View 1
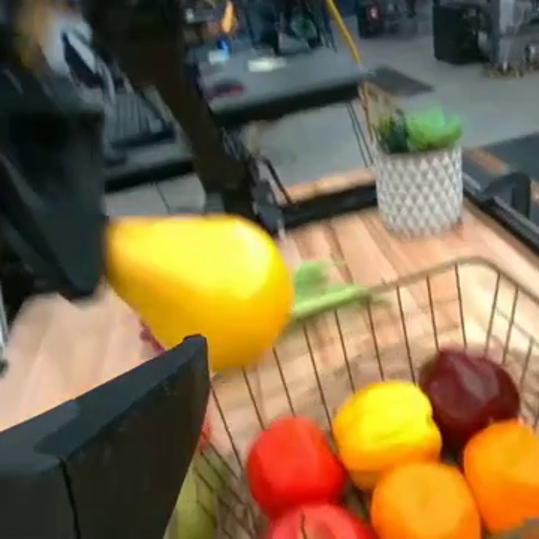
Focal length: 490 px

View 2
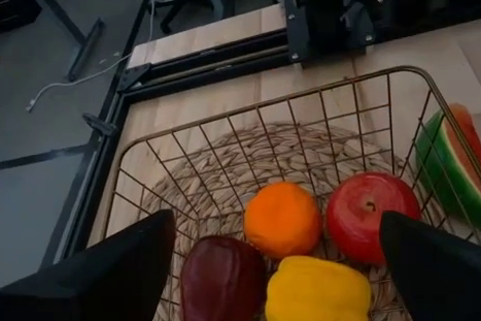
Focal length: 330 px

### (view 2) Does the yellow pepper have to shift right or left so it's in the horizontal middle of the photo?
left

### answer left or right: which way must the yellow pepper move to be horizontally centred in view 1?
left

